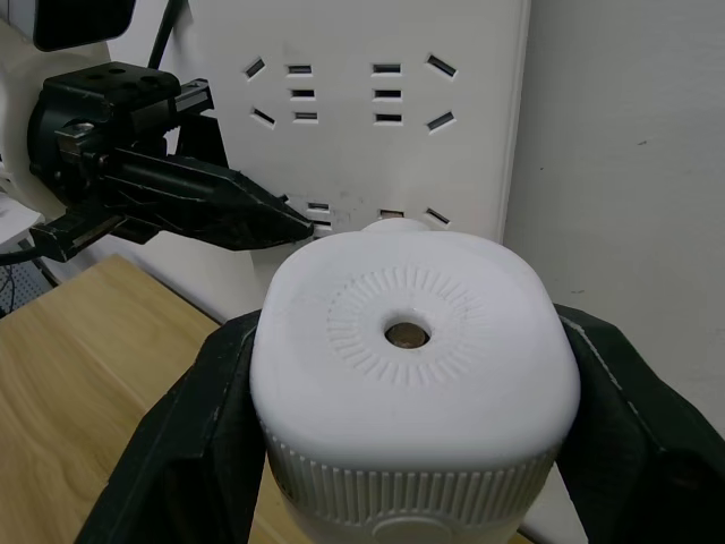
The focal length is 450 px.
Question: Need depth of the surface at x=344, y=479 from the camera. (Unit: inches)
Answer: 2.5 in

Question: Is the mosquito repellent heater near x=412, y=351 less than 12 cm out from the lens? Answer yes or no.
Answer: yes

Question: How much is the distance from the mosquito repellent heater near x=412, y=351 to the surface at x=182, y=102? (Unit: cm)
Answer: 14.4 cm

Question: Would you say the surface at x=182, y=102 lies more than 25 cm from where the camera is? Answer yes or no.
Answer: no

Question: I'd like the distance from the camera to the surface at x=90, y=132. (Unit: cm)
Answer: 13.8 cm

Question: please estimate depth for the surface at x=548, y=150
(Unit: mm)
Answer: 146 mm

